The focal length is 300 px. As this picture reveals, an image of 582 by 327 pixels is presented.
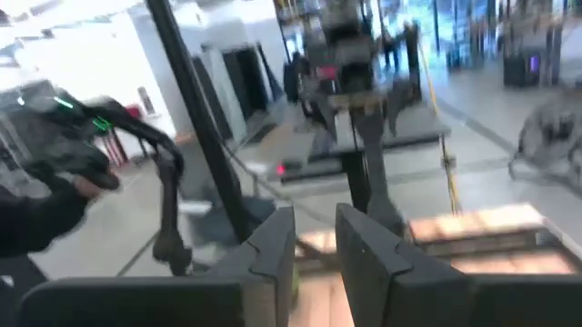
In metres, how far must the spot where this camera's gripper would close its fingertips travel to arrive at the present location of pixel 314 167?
1.198

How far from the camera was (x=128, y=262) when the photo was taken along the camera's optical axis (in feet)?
8.500

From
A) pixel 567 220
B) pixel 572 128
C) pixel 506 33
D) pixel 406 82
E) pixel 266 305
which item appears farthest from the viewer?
pixel 506 33

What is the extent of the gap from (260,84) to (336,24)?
464.1 cm

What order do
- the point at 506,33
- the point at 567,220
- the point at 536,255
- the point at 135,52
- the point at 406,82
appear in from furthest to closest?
1. the point at 506,33
2. the point at 135,52
3. the point at 567,220
4. the point at 536,255
5. the point at 406,82

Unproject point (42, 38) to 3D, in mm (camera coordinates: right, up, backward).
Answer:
(-3083, 1589, -3644)

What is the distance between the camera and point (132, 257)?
8.717ft

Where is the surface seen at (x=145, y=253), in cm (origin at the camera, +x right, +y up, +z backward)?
(-129.4, -80.6, -265.4)

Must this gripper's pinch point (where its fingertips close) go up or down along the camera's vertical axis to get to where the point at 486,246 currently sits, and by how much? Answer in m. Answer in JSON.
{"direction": "down", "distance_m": 0.182}

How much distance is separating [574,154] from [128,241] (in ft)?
13.483

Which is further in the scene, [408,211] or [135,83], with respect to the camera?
[135,83]

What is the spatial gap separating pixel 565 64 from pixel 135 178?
22.316 ft

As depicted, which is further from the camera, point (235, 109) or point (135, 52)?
point (235, 109)

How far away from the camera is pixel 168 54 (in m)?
0.605

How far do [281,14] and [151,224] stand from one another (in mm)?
3509

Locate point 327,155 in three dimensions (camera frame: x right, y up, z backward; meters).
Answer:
(0.177, 0.043, -1.329)

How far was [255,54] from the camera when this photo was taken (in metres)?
4.750

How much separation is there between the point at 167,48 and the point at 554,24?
563.9cm

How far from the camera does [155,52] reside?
12.897 ft

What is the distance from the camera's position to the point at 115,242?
9.784ft

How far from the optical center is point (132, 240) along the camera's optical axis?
2937mm

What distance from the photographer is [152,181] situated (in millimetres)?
4470

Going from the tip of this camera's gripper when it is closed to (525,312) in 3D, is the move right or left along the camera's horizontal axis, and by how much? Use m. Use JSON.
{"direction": "right", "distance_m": 0.019}

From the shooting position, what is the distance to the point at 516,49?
4.551 m

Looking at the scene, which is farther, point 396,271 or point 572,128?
point 572,128

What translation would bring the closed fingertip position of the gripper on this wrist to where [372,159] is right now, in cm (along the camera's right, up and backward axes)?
(19.4, 3.3, -60.7)

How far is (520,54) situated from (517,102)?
3.359 ft
